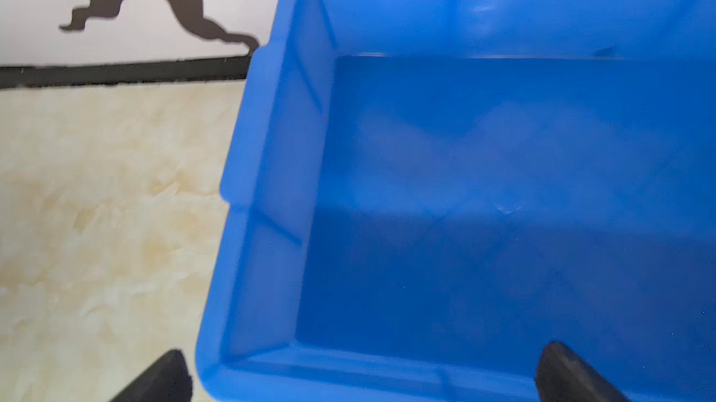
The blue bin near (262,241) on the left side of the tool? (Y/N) Y
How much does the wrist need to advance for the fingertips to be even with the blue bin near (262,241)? 3.6 in
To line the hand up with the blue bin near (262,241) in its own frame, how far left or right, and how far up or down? 2.0 in left, 1.4 in down
